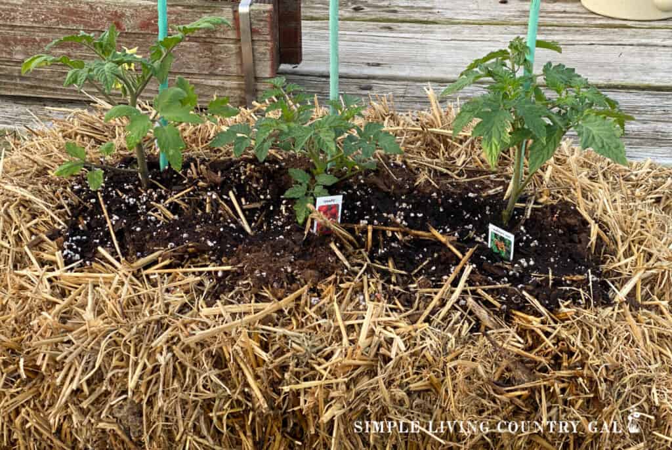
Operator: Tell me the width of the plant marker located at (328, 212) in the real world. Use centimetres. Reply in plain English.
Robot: A grasp on the plant marker located at (328, 212) requires a jaw opening of about 4.0cm.
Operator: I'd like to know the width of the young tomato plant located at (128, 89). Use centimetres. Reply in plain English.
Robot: From the image, the width of the young tomato plant located at (128, 89) is estimated at 31.7cm.
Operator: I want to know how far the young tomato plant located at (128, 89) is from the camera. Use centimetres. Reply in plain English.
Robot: The distance between the lens and the young tomato plant located at (128, 89) is 152.7cm.
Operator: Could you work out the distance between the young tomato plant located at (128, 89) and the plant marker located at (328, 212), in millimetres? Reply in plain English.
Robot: The plant marker located at (328, 212) lies at a distance from the young tomato plant located at (128, 89) of about 347mm.
